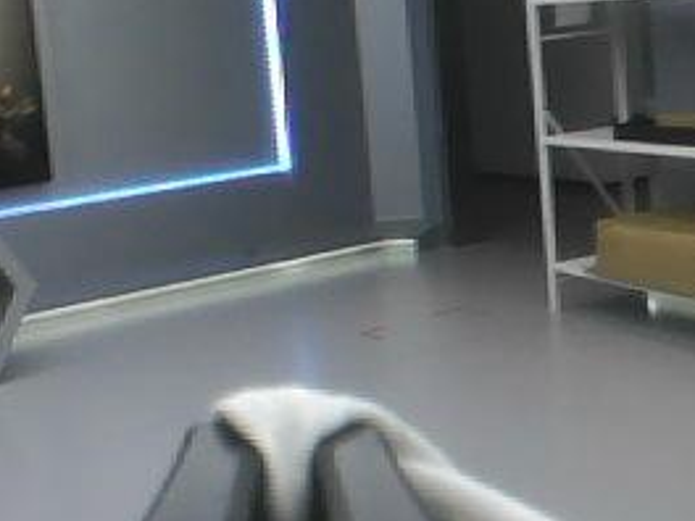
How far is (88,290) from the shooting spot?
201.85 inches

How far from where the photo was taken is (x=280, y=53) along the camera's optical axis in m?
5.525

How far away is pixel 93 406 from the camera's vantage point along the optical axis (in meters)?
4.227

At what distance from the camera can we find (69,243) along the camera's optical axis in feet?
16.602

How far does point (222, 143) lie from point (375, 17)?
0.934 metres

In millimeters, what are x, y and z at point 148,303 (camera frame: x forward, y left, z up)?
(5303, 813, -178)

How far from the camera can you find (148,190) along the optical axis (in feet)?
17.117

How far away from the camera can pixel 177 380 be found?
4.456 metres

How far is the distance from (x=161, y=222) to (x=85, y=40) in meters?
0.802

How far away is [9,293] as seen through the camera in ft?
14.964

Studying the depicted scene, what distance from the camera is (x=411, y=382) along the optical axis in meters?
4.273

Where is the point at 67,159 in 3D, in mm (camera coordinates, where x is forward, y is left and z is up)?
(4998, 1090, 394)

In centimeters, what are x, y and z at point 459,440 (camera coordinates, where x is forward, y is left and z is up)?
(374.1, -31.3, -50.7)

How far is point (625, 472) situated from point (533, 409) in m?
0.544

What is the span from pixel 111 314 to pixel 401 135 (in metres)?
1.511

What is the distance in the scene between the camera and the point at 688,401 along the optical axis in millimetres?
3909

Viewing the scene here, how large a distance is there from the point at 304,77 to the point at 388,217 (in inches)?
29.54
